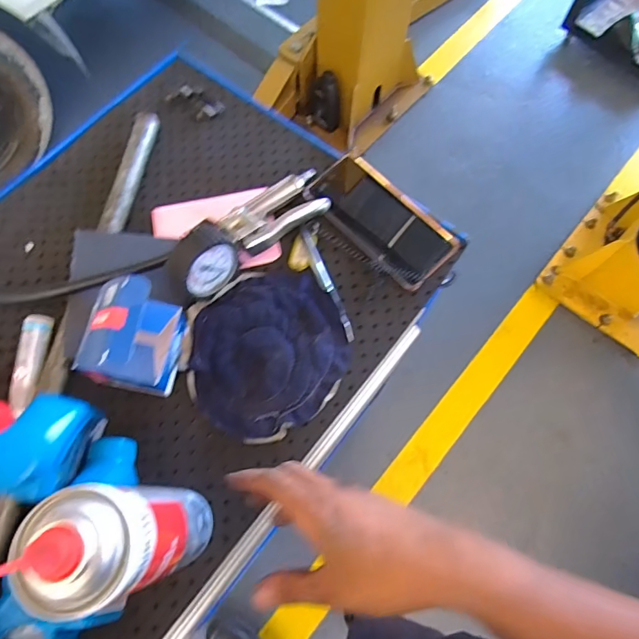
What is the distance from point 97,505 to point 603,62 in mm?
2236

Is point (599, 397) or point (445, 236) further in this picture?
point (599, 397)

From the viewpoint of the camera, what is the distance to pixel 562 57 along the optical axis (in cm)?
181.6

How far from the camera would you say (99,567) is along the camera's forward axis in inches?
9.71

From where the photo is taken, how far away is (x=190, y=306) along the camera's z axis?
490 mm

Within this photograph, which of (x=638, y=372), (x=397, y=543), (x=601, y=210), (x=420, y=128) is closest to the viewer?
(x=397, y=543)

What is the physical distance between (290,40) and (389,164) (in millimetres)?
529

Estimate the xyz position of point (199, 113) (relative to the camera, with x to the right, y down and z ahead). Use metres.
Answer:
(-0.148, -0.253, 0.581)

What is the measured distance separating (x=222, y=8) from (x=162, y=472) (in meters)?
2.000

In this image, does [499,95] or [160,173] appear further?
[499,95]

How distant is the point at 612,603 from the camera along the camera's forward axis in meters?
0.297

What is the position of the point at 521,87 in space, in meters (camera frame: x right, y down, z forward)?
(0.776, -0.893, 1.818)

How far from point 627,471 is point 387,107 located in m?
1.451

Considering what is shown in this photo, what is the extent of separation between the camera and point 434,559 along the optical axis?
0.953 ft

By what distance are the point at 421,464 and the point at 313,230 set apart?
1.009 meters

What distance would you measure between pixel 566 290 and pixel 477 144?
0.638 meters

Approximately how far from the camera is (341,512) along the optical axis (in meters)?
0.318

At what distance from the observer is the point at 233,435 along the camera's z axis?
45.9 cm

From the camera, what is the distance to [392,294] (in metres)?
0.505

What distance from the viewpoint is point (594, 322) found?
1443 millimetres

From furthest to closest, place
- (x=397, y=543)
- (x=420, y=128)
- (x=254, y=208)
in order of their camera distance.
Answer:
(x=420, y=128)
(x=254, y=208)
(x=397, y=543)

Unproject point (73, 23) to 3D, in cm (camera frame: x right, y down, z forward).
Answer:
(-99.9, -120.0, 191.6)

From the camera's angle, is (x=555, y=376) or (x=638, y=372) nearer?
(x=638, y=372)
